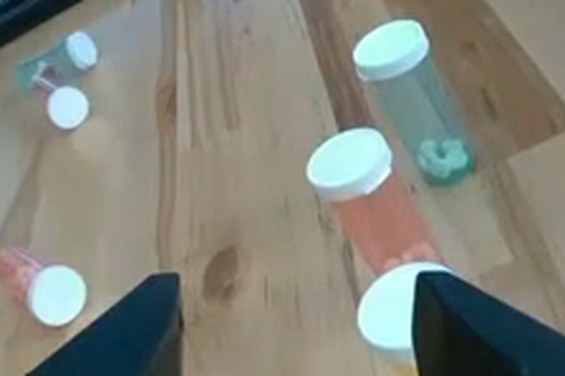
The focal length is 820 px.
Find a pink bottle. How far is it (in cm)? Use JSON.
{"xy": [354, 180], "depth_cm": 24.1}
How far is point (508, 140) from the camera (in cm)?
31.3
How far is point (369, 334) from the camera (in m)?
0.20
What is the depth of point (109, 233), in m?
0.41
